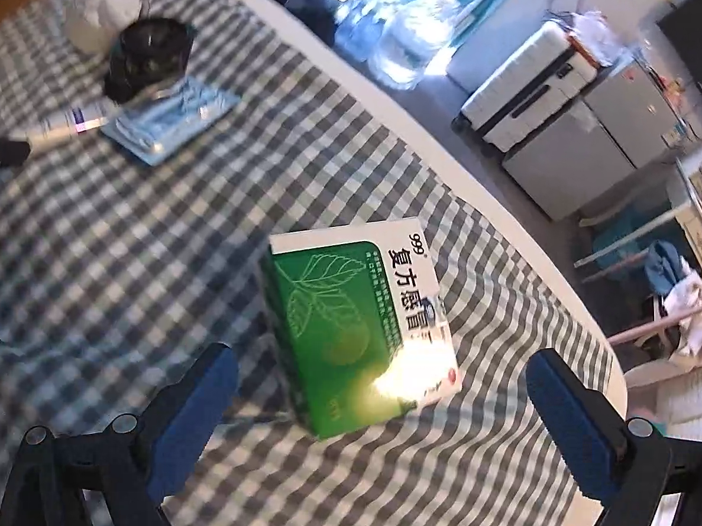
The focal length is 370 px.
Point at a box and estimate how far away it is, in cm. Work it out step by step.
Pixel: (362, 327)
Edge pixels: (336, 227), (385, 420)
Apparent span = √((385 - 336)² + (420 - 227)²) = 199 px
True span ≈ 9.2 cm
Distance = focal length · true span / apparent span = 370 · 9.2 / 199 = 17.1 cm
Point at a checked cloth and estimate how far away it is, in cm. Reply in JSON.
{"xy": [454, 489], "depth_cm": 21.7}
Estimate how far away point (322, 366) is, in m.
0.15
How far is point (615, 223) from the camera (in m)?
1.60
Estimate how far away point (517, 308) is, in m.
0.30
